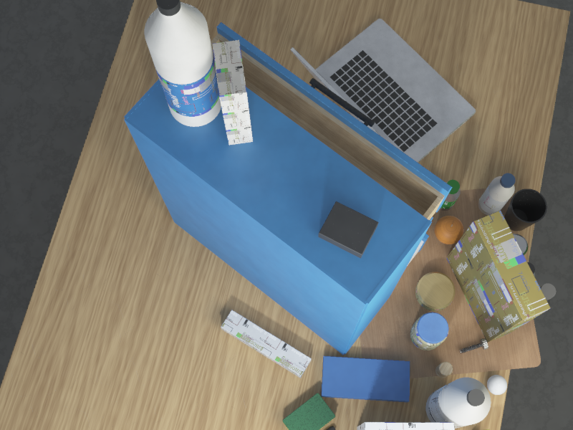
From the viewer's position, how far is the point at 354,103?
1.982 meters

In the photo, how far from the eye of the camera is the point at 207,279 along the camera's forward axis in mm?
1870

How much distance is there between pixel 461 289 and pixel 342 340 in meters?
0.354

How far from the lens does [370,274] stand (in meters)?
1.263

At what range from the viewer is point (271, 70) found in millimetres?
1397

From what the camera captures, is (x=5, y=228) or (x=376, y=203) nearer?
(x=376, y=203)

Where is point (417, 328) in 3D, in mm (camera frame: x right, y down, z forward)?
(279, 241, 1731)

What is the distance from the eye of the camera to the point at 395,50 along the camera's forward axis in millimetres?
2024

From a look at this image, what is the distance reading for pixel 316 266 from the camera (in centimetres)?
126.8

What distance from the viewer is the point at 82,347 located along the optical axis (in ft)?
5.990

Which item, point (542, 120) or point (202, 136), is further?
point (542, 120)

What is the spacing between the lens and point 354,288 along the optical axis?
49.49 inches

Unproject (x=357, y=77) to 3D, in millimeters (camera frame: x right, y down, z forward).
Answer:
(173, -338, 2002)

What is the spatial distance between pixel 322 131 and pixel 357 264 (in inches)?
11.36

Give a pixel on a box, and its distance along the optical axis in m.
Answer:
[496,277], 1.595 m

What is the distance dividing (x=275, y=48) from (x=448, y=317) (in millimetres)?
783

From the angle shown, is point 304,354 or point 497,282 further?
point 304,354

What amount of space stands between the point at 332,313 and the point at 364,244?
27.7 centimetres
